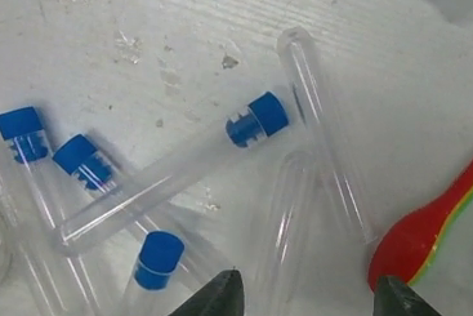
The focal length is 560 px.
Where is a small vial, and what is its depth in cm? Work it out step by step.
Position in the image: (228, 137)
Edge pixels: (59, 242), (283, 108)
Size in the image = sqrt((283 - 59)^2 + (242 - 108)^2) = 261 px
Physical size ≈ 9.3 cm
Depth = focal length * physical size / size in the image = 560 * 9.3 / 261 = 20.0 cm
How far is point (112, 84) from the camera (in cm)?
18.7
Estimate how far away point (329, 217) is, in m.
0.203
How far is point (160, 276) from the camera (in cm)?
18.3
